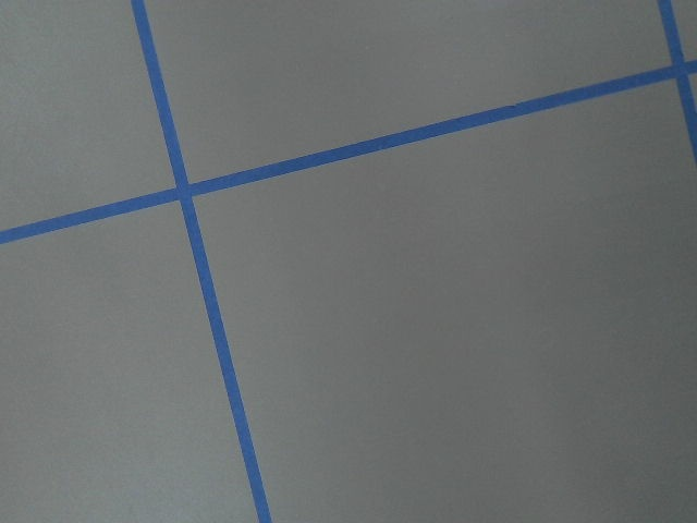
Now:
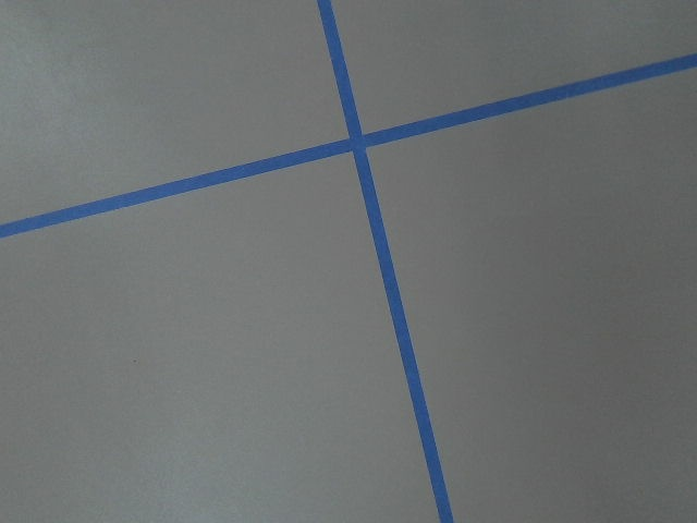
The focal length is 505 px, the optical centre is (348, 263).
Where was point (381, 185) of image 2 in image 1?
[207, 232]
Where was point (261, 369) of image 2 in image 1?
[96, 405]
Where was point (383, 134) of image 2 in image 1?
[208, 183]
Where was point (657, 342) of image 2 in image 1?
[465, 380]
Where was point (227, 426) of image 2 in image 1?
[64, 459]
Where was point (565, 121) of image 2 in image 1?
[378, 173]
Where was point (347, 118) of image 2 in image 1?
[174, 168]
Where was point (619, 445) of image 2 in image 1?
[430, 476]
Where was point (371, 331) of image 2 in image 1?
[199, 370]
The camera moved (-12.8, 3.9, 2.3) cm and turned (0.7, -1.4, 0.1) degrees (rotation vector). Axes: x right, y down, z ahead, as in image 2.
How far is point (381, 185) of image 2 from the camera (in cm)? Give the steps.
Match in image 1: (207, 232)
Lens distortion: small
With the camera's turn undone = (207, 232) rotated by (-0.7, 1.4, -0.1) degrees = (220, 239)
Shift in x = 220 - 381 = -161 px
Pixels from centre = 220 - 348 = -128 px
Depth = (focal length × move right - pixels from centre × move ahead) / shift = (505 × (-12.8) - (-128) × 2.3) / (-161) = (-6464 - (-294.4)) / (-161) = -6169.6 / (-161) = 38.3 cm
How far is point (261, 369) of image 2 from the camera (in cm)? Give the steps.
Match in image 1: (96, 405)
Lens distortion: small
With the camera's turn undone = (96, 405) rotated by (-0.7, 1.4, -0.1) degrees = (111, 410)
Shift in x = 111 - 261 = -150 px
Pixels from centre = 111 - 348 = -237 px
Depth = (focal length × move right - pixels from centre × move ahead) / shift = (505 × (-12.8) - (-237) × 2.3) / (-150) = (-6464 - (-545.1)) / (-150) = -5918.9 / (-150) = 39.5 cm
